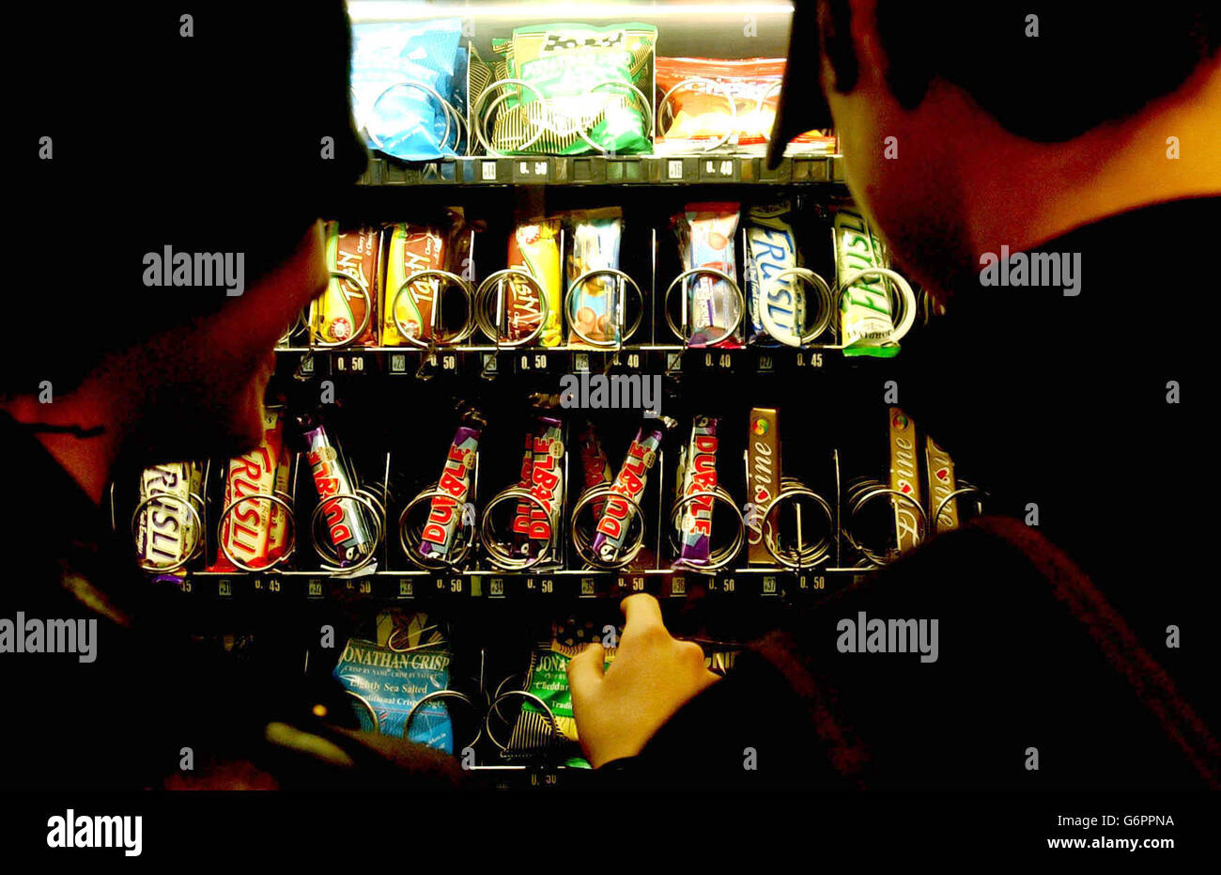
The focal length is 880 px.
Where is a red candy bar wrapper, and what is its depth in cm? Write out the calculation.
Pixel: (256, 511)
Edges: (235, 570), (272, 408)
Apparent size = sqrt((272 - 235)^2 + (570 - 408)^2) = 166 px
Physical size ≈ 14.2 cm
Depth = focal length * physical size / apparent size = 880 * 14.2 / 166 = 75.3 cm
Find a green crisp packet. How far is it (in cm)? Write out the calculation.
Pixel: (575, 89)
Edges: (497, 113), (651, 66)
Apparent size = sqrt((651 - 497)^2 + (113 - 66)^2) = 161 px
Physical size ≈ 13.9 cm
Depth = focal length * physical size / apparent size = 880 * 13.9 / 161 = 76.0 cm
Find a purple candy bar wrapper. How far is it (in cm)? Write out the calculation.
Pixel: (697, 485)
Edges: (691, 567), (703, 417)
Apparent size = sqrt((703 - 691)^2 + (567 - 417)^2) = 150 px
Physical size ≈ 13.0 cm
Depth = focal length * physical size / apparent size = 880 * 13.0 / 150 = 76.3 cm
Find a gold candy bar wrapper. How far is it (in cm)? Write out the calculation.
Pixel: (761, 480)
Edges: (758, 564), (765, 407)
Apparent size = sqrt((765 - 758)^2 + (564 - 407)^2) = 157 px
Physical size ≈ 13.7 cm
Depth = focal length * physical size / apparent size = 880 * 13.7 / 157 = 76.8 cm
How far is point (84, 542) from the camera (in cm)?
38.4
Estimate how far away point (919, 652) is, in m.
0.331
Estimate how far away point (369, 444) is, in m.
0.830
